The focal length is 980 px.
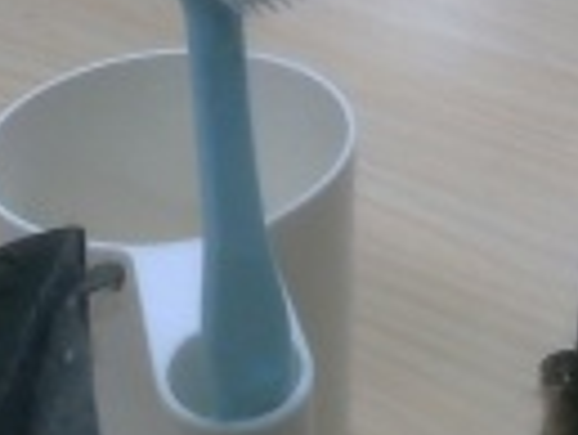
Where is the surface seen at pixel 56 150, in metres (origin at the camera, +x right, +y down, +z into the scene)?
(-0.052, -0.015, 0.213)

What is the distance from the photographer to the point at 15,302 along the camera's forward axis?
0.270 feet

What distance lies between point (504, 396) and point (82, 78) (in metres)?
0.14

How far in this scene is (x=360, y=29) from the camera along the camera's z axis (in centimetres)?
43.6

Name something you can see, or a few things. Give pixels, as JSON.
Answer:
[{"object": "white ceramic mug", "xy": [194, 280]}, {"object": "light-blue plastic toothbrush", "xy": [230, 33]}]

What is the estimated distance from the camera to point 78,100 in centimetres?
21.5

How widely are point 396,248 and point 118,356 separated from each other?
15.0 centimetres

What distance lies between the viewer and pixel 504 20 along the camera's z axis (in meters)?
0.43

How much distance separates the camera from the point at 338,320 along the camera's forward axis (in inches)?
7.84

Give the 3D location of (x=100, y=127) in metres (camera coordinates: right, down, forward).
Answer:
(-0.043, -0.020, 0.220)

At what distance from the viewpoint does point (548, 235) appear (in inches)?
12.41

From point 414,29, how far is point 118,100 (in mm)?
238

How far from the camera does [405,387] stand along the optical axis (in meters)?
0.27

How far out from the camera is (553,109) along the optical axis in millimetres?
375
